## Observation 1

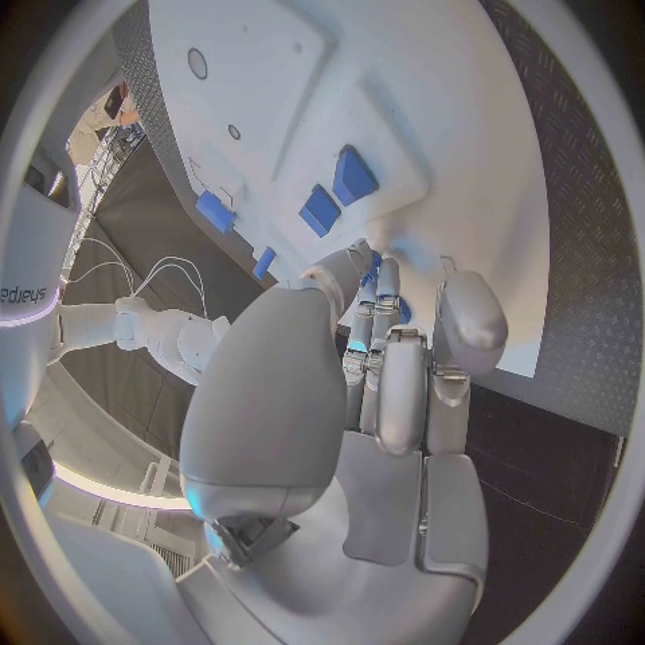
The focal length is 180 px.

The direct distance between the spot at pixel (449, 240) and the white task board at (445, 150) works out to 4 centimeters.
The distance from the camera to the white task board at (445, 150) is 5 centimeters.
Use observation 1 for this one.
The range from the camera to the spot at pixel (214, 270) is 100 centimeters.
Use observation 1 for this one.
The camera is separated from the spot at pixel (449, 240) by 9 centimeters.
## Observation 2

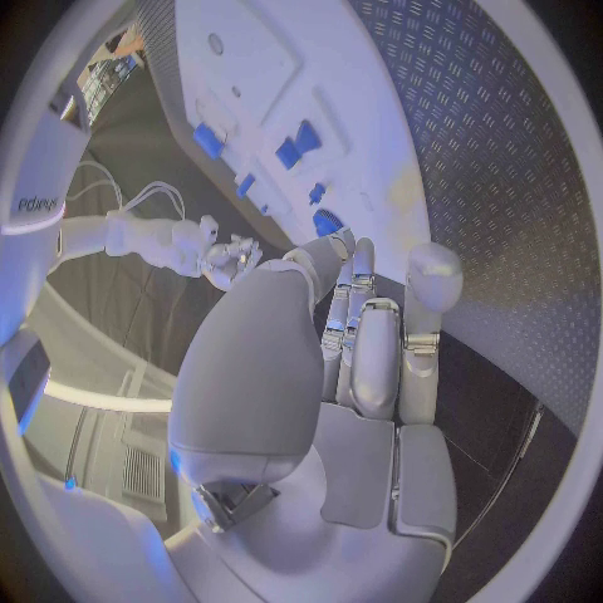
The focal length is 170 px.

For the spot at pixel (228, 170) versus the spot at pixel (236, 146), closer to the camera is the spot at pixel (236, 146).
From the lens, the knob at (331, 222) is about 22 centimeters away.
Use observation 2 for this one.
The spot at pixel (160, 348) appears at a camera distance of 107 centimeters.
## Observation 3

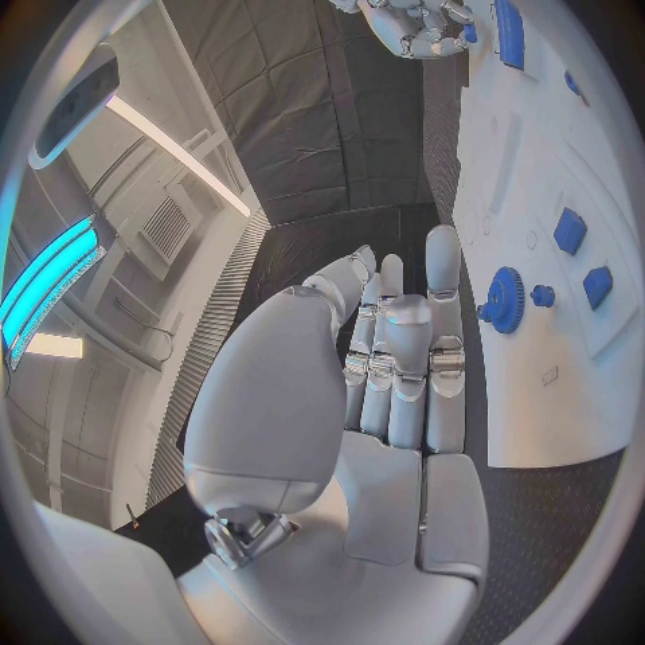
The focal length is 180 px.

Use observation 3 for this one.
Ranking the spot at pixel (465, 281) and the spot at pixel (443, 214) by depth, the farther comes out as the spot at pixel (443, 214).
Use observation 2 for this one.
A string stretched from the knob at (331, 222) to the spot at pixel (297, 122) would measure 12 centimeters.
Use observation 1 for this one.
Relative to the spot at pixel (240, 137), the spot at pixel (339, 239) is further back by 5 centimeters.
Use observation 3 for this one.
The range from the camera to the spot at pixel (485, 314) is 18 centimeters.
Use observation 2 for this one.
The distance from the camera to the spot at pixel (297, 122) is 12 centimeters.
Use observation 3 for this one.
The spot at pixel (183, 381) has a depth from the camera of 106 centimeters.
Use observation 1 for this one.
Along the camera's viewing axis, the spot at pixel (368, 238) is 13 centimeters out.
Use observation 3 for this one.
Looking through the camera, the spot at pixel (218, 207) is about 215 centimeters away.
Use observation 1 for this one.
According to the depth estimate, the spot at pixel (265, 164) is 12 centimeters from the camera.
